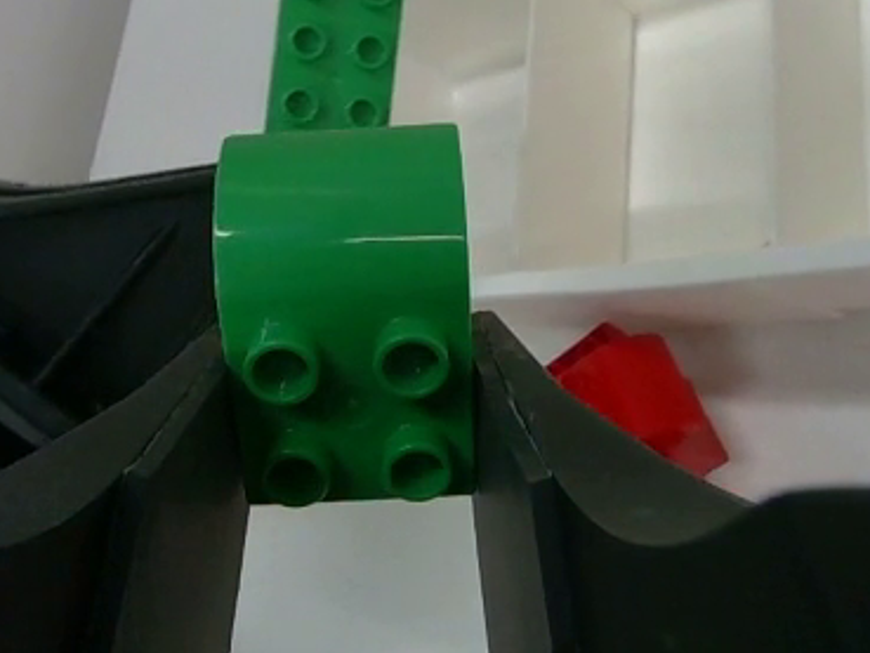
Q1. how wide the green lego at (340, 262) is, in mm? Digits only.
A1. 30

Q2. Next: the white three-compartment tray or the green lego at (340, 262), which is closer to the camera?
A2. green lego

Q3. Longest side of the green lego at (340, 262) — how long, in mm? Digits only.
A3. 47

